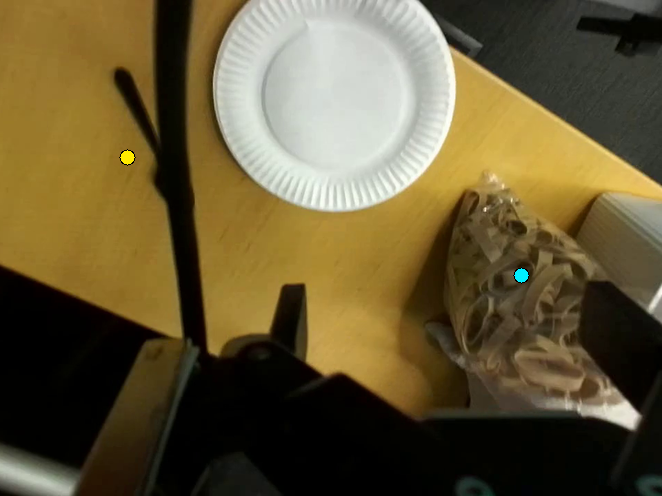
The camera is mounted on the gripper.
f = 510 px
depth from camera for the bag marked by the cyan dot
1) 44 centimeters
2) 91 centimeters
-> 1
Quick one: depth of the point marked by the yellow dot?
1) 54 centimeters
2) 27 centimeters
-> 1
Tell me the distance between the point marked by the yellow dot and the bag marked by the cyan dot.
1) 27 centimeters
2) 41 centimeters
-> 2
